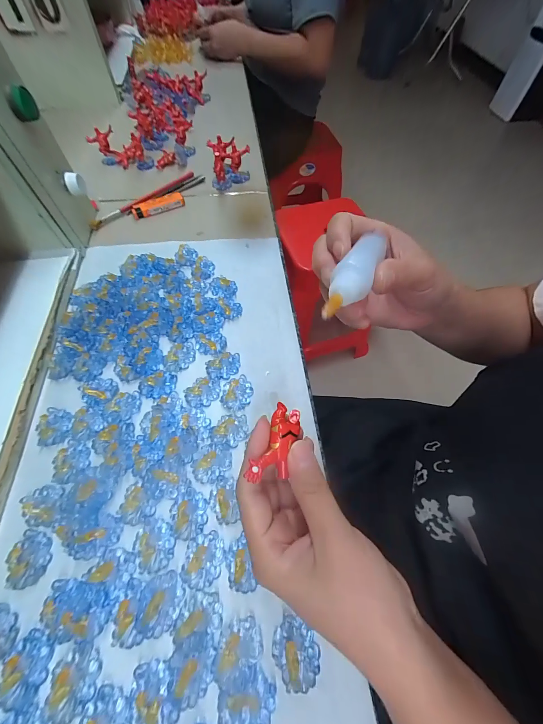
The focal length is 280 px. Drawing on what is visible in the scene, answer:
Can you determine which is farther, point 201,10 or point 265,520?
point 201,10

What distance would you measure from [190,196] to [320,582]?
51.2cm

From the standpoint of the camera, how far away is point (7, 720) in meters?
0.177

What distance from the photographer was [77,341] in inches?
12.21

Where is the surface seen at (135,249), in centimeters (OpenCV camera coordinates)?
(-19.6, -16.2, 40.6)

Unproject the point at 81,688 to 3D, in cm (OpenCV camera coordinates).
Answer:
(-12.5, 21.5, 18.5)

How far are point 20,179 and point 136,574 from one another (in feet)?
1.295

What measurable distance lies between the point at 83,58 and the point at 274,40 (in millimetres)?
433

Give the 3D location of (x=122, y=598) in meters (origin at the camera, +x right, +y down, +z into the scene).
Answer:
(-0.111, 0.175, 0.208)

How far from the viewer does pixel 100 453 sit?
0.848 feet

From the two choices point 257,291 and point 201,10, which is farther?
point 201,10

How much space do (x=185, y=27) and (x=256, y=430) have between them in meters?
1.166

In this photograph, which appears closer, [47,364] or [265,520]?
[265,520]

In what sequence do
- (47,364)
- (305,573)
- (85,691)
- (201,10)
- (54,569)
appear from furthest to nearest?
(201,10), (47,364), (54,569), (85,691), (305,573)

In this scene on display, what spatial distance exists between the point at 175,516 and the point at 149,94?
80.0 centimetres

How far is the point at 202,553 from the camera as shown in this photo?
21.8 cm

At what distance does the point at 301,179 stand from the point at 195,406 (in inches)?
41.79

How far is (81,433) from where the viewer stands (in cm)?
26.6

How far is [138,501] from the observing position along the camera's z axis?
0.241 m

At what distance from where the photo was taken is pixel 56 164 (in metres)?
0.345

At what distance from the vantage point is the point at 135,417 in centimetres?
27.8

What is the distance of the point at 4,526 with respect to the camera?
22.8 cm

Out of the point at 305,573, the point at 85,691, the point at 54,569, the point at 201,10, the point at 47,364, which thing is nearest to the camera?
the point at 305,573
